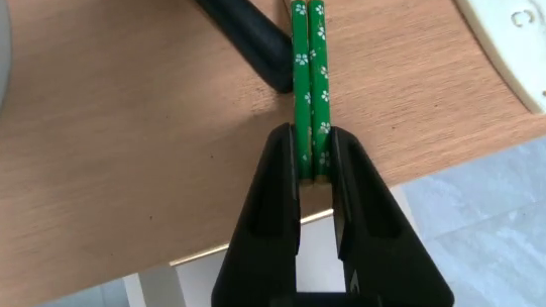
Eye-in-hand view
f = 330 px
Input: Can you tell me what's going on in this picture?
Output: A black two-fingered gripper is positioned around a pair of green sticks with a white floral pattern on a wooden surface, with a black rod-like object beside them and part of a white object at the right.
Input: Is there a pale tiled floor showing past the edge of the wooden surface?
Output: Yes, pale grey-blue tiles show beyond the edge.
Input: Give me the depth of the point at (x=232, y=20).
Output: 16.9 cm
